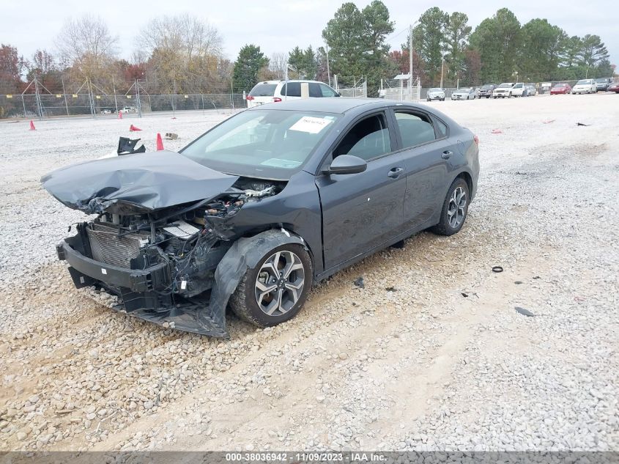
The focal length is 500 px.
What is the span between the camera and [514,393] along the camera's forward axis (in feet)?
10.3

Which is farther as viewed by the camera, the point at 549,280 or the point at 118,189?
the point at 549,280

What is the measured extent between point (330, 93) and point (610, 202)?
15035mm

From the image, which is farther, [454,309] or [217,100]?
[217,100]

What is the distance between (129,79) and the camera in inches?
2365

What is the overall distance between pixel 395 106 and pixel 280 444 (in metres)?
3.66

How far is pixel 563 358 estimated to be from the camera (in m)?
3.50

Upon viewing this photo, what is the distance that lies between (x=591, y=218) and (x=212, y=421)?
6044 millimetres

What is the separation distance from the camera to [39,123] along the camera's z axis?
1177 inches

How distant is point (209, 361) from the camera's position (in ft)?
11.6

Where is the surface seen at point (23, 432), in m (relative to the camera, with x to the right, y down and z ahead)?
(-1.64, 1.15, 2.84)

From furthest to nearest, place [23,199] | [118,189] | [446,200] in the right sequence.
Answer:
[23,199]
[446,200]
[118,189]

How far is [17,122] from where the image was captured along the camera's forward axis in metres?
31.8

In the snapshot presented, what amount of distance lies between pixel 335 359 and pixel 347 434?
78cm

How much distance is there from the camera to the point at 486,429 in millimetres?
2836

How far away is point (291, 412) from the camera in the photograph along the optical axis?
3018 millimetres

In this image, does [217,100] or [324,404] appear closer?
[324,404]

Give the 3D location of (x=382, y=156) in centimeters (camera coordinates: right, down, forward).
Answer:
(71, -74, 485)

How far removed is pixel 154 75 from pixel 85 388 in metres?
63.7

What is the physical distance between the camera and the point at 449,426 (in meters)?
2.87

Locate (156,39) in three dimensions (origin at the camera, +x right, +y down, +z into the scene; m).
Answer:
(-20.08, -25.27, 65.12)

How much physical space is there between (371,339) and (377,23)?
235 feet

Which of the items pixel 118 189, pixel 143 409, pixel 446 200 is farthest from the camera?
pixel 446 200
